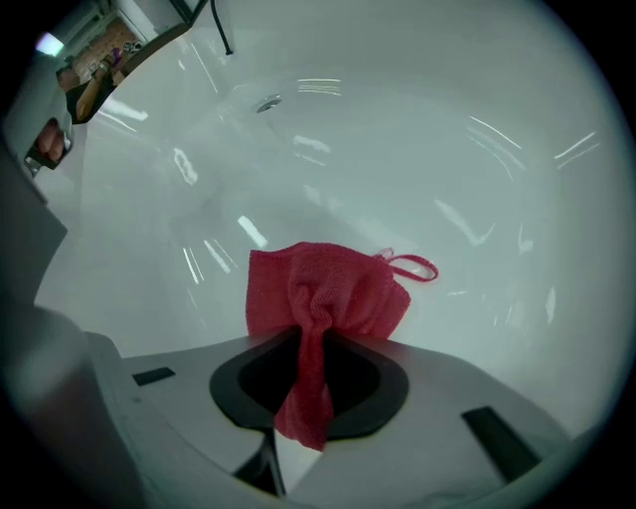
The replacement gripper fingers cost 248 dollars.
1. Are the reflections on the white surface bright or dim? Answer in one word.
Bright
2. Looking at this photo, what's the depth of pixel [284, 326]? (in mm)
roughly 104 mm
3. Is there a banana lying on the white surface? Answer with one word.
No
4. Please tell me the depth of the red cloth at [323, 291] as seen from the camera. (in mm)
roughly 104 mm
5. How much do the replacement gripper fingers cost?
248 dollars
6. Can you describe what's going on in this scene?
A gripper at the bottom of the view is holding a red cloth with a small hanging loop against a glossy white surface. The surface curves through the wide-angle view and shows many bright streaks of reflected light. At the upper left, part of a room with a person is visible.
